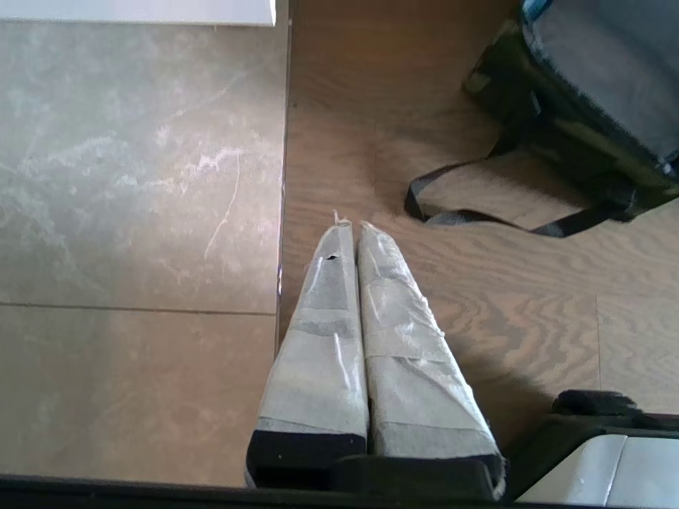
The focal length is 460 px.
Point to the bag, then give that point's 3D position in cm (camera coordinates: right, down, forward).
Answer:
[621, 85], at (40.9, -24.6, 68.6)

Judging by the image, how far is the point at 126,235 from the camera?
2.060 ft

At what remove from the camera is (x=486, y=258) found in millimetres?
656

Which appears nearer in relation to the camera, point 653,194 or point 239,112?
point 653,194

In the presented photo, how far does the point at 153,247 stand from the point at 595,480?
1.852 feet

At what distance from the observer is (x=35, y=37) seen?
0.67 meters

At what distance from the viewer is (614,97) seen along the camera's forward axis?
2.245 ft

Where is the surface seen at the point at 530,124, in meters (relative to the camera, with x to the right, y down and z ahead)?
(0.229, -0.156, 0.561)

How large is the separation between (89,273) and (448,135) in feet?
1.80

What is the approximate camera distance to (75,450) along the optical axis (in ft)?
1.91

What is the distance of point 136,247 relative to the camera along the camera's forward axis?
24.65 inches

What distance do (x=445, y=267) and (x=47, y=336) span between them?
562 millimetres

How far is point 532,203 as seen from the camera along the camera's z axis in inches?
26.35

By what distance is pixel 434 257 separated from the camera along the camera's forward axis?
25.71 inches

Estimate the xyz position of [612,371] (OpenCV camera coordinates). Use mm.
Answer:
(374, 161, 641)

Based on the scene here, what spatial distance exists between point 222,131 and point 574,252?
534 mm

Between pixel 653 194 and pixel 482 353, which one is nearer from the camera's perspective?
pixel 653 194
